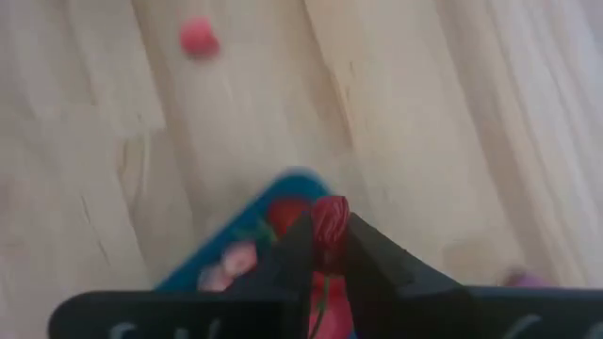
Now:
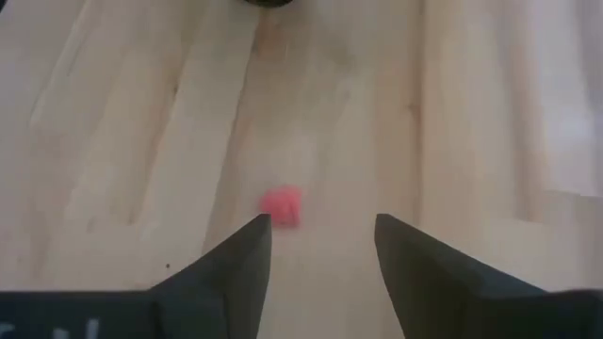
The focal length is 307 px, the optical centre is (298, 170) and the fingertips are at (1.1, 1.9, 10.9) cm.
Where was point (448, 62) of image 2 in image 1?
out of view
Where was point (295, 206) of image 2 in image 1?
[210, 31]
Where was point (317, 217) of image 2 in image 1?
[232, 38]
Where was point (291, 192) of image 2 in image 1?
[202, 21]
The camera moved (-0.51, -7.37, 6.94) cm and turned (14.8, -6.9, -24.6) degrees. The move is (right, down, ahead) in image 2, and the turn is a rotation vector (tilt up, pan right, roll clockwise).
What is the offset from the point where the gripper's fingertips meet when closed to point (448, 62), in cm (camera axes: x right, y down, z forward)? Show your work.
In image 1: out of view, so can't triangulate
Depth ≈ 25.1 cm
Right of the camera ≈ 12.4 cm
Down from the camera ≈ -9.0 cm
From the fingertips = (right, down, depth) - fingertips = (12.4, -9.0, 25.1) - (1.1, 1.9, 10.9) = (11.3, -10.9, 14.2) cm
Between the fingers? no
